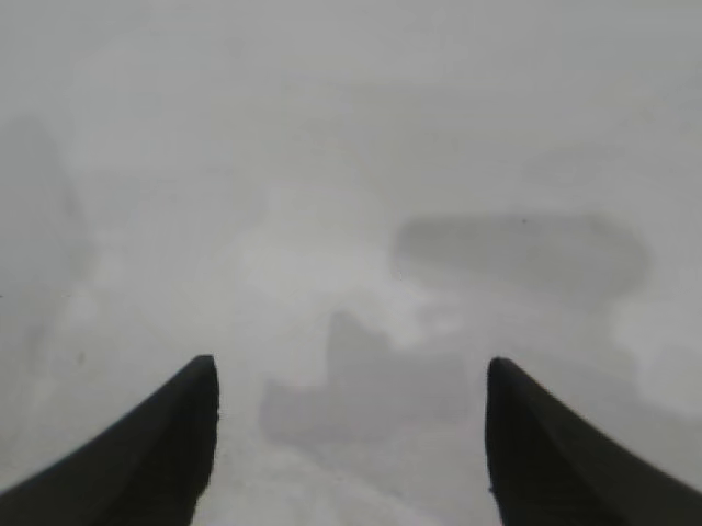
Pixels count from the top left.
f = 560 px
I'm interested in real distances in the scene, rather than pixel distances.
Operator: How much is the distance from point 167,103 to point 258,377?
Robot: 14.1 cm
Operator: Depth estimate for point 258,377, please.
Robot: 24.8 cm
Operator: what is distance of point 167,103 to the camera
Robot: 27.9 cm
Operator: distance from camera to point 58,305?
Robot: 28.3 cm
Operator: depth from camera for point 337,42
Robot: 25.7 cm
